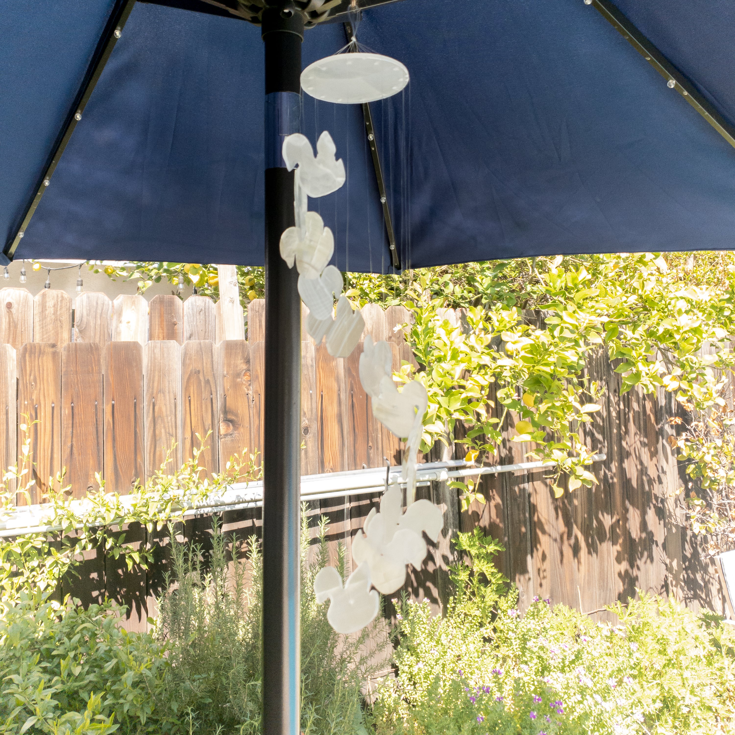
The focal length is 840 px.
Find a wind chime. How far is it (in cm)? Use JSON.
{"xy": [346, 333], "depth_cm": 99.7}
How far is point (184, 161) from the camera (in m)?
2.066
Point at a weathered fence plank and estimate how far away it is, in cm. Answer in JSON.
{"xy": [40, 411], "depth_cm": 256.7}
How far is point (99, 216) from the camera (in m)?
2.142
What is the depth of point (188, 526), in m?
2.792
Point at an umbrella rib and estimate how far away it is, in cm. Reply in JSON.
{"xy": [379, 173], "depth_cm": 225.5}
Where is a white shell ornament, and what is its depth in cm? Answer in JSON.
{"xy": [395, 539], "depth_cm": 92.6}
